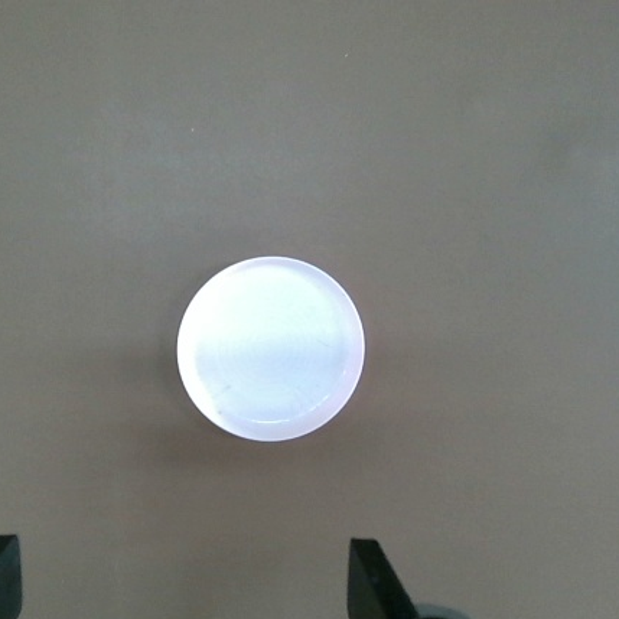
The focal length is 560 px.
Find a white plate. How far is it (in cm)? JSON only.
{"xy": [270, 332], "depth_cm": 56.3}
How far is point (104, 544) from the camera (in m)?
0.603
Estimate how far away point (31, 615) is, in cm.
61.7
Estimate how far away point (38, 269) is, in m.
0.554
